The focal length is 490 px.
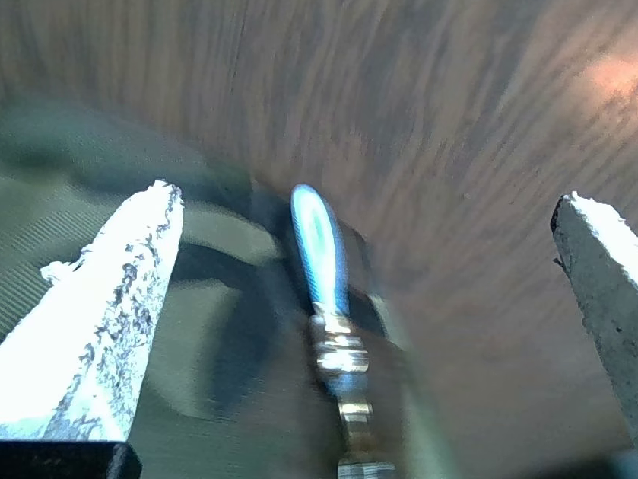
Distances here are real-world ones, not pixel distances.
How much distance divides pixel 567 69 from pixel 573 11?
2.8 centimetres

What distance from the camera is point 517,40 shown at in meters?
0.22

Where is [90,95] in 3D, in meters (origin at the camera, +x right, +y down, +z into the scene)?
(-0.094, -0.059, 0.201)

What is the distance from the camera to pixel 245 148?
230 mm

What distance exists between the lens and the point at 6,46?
18.3 cm

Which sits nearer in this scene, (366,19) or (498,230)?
(366,19)

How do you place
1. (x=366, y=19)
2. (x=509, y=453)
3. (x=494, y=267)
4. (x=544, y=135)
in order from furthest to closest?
(x=509, y=453), (x=494, y=267), (x=544, y=135), (x=366, y=19)

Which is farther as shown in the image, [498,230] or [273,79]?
[498,230]

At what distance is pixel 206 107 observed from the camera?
0.703 feet

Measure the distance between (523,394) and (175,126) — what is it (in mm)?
380

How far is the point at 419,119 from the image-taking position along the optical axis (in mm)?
239

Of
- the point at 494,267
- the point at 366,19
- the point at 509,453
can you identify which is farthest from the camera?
the point at 509,453

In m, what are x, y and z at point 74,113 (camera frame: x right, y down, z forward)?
(-0.101, -0.052, 0.204)

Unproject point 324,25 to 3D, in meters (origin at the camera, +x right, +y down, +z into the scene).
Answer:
(0.002, -0.089, 0.203)

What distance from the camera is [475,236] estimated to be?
0.30m

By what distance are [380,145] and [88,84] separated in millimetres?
133

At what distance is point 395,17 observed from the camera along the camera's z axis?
20.7cm

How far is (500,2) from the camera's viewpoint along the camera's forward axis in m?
0.21

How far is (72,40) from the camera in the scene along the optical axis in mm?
187

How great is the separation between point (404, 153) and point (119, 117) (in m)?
0.14

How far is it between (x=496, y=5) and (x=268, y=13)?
0.10 m

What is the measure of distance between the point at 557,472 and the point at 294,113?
557 mm

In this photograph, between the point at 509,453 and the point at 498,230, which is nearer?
the point at 498,230
